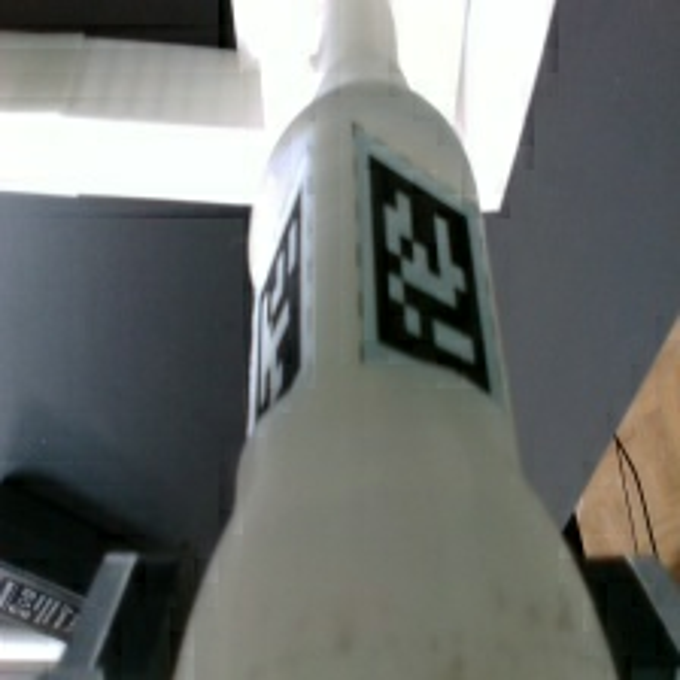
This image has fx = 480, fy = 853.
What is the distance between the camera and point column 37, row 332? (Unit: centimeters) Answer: 25.9 centimeters.
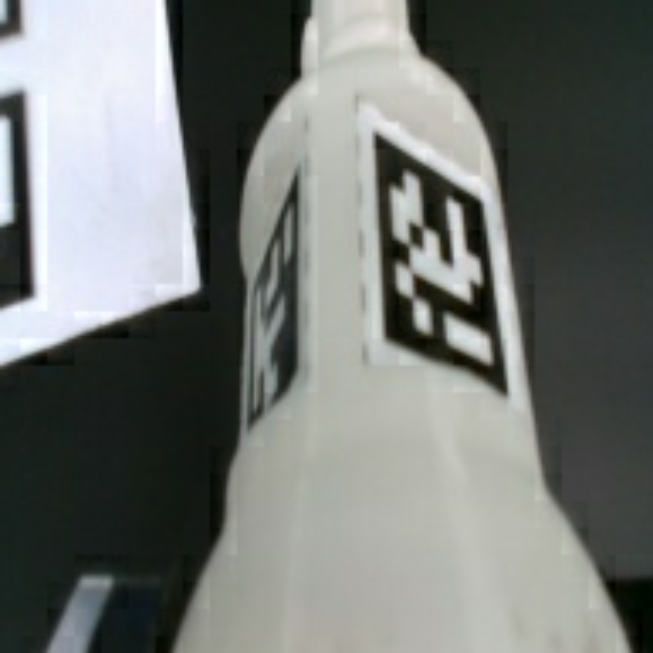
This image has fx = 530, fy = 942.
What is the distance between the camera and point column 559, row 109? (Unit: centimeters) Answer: 21.3 centimeters.
